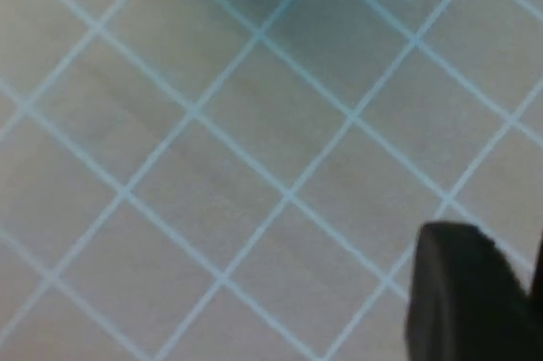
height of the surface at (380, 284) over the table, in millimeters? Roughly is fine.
Roughly 0mm
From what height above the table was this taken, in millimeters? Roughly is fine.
Roughly 325mm
